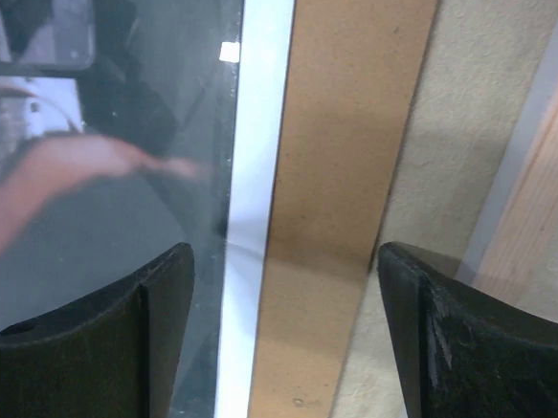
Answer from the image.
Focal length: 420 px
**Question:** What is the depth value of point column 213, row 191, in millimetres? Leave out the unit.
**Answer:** 160

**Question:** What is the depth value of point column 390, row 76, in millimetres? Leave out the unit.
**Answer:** 125

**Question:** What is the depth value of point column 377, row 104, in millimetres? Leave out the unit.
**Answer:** 129

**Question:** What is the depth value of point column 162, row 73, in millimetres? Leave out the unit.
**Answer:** 149

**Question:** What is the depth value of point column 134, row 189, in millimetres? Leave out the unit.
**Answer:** 172

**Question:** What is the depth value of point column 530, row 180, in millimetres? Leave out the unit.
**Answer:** 125

